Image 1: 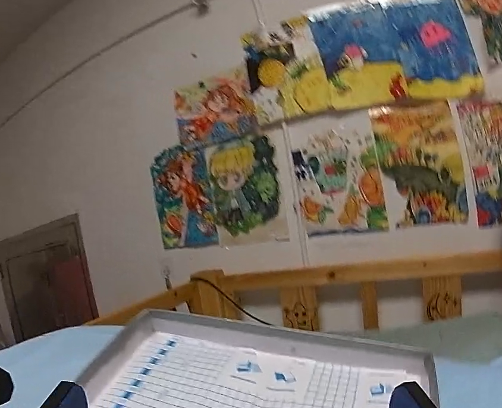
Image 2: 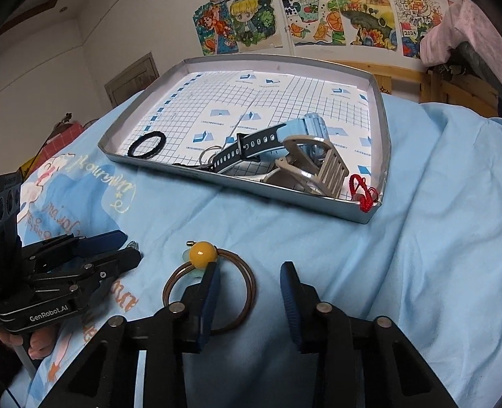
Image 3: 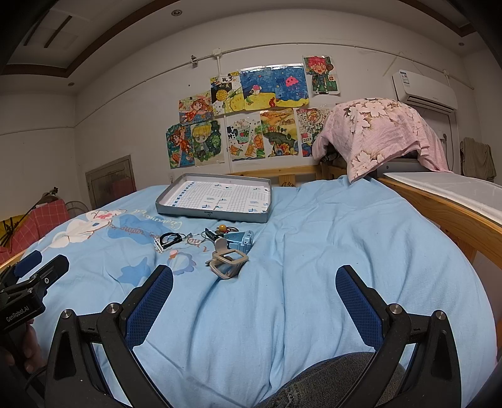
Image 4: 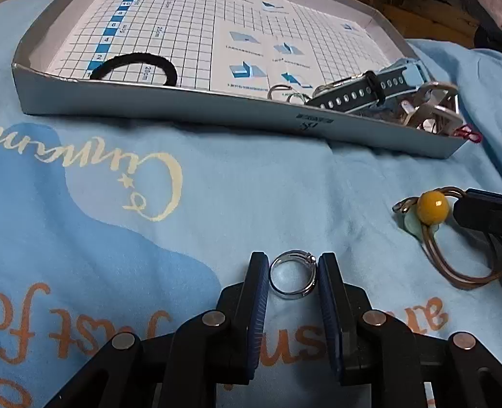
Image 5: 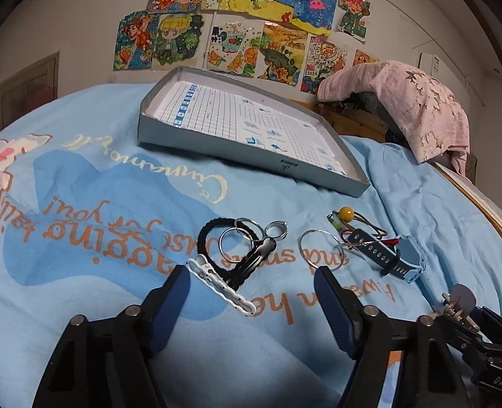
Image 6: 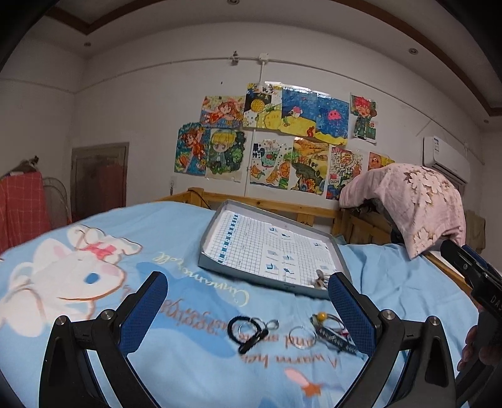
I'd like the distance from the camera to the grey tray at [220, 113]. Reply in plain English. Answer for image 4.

The grey tray at [220, 113] lies at roughly 16.0cm from the camera.

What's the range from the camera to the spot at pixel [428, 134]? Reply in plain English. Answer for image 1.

The spot at pixel [428, 134] is at a depth of 100.3cm.

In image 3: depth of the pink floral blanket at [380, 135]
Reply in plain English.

Along the camera's viewing axis, the pink floral blanket at [380, 135] is 55.1cm out.

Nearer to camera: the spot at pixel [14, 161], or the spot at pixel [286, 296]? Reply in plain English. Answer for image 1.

Of the spot at pixel [14, 161] and the spot at pixel [286, 296], the lower depth value goes to the spot at pixel [286, 296].

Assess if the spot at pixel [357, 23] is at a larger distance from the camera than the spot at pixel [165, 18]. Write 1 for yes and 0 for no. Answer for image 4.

1

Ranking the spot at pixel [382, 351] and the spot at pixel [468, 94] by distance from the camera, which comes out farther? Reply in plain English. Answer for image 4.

Of the two, the spot at pixel [382, 351] and the spot at pixel [468, 94], the farther is the spot at pixel [468, 94].

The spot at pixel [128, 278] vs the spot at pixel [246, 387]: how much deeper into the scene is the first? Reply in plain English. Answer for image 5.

The depth of the spot at pixel [128, 278] exceeds that of the spot at pixel [246, 387] by 2.3cm.

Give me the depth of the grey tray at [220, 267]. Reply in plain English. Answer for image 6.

Looking through the camera, the grey tray at [220, 267] is about 35.0cm away.

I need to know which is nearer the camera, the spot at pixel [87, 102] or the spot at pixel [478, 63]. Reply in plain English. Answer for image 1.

Of the spot at pixel [87, 102] and the spot at pixel [478, 63], the lower depth value goes to the spot at pixel [478, 63].

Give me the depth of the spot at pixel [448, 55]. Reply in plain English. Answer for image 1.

From where the picture was taken, the spot at pixel [448, 55] is about 96.1cm away.

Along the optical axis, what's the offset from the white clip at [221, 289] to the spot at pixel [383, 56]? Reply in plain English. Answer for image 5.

The front-to-back separation from the white clip at [221, 289] back to the spot at pixel [383, 56] is 83.3cm.

